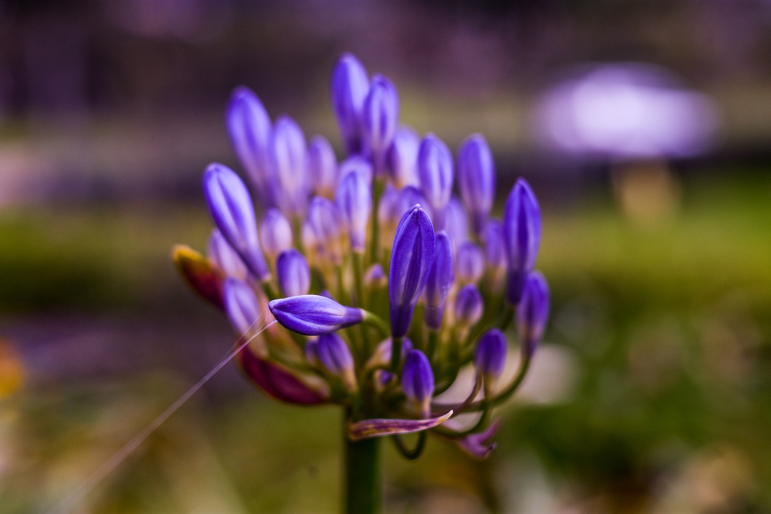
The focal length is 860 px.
The width of the blue-violet bud at column 409, row 267 is 8 mm.
The actual length of the blue-violet bud at column 409, row 267 is close to 27 mm.
